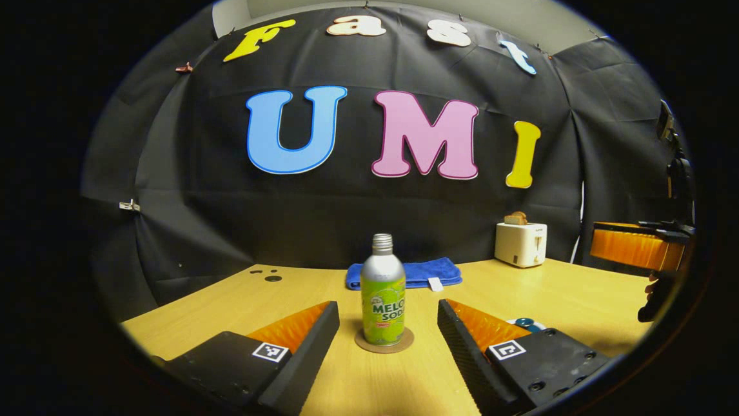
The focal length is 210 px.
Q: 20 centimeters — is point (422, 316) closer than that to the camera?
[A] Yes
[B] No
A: B
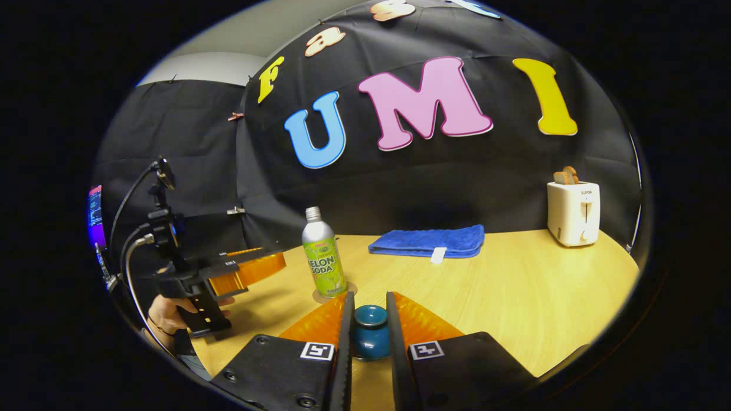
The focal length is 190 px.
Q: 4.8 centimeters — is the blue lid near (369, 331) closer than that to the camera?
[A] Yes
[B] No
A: B
